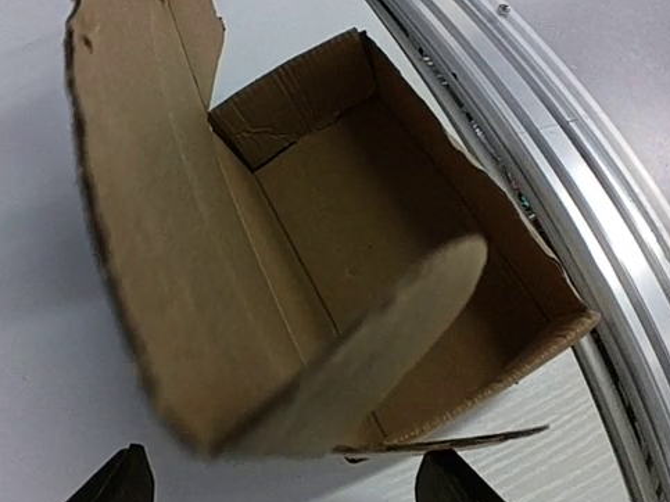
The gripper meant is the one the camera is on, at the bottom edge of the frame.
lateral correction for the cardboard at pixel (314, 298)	right
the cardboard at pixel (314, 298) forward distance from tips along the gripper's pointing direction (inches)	5
